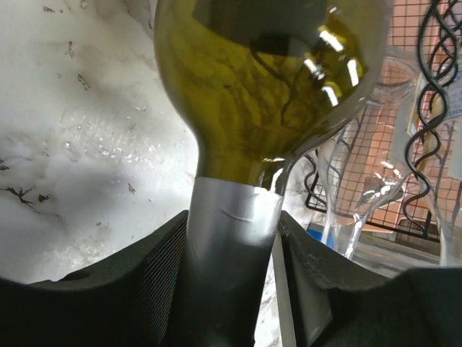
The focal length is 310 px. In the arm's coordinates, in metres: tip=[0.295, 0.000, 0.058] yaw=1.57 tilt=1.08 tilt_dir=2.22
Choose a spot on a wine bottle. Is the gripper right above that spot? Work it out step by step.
Wine bottle: at (269, 64)
Spot straight below the gripper: (162, 196)
Offset right in the picture ≈ -0.029 m (as if seen from straight overhead; perspective puts the point's pixel right of the landing spot)
Offset up in the picture ≈ 0.067 m
Picture right, in the arm's axes = (cos(yaw), sin(yaw)) = (cos(1.57), sin(1.57)) = (0.001, 1.000)
Picture up, in the arm's axes = (-sin(yaw), cos(yaw)) = (-1.000, 0.001)
Move = offset right × picture right + offset up × picture up = -0.029 × (0.001, 1.000) + 0.067 × (-1.000, 0.001) = (-0.067, -0.029) m
Target = tip + move = (0.295, 0.000) + (-0.067, -0.029) = (0.228, -0.029) m
Distance to move = √((-0.067)² + (-0.029)²) = 0.073 m
Lined up (within 0.02 m)? 0.073 ≥ 0.02, so no
